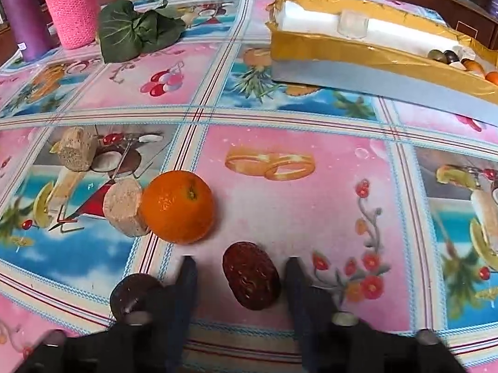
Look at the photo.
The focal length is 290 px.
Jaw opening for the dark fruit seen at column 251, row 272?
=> 21 mm
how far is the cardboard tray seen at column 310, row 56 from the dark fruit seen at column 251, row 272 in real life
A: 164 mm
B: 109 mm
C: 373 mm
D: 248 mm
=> A
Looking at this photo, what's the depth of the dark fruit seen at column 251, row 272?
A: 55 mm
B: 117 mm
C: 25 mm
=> B
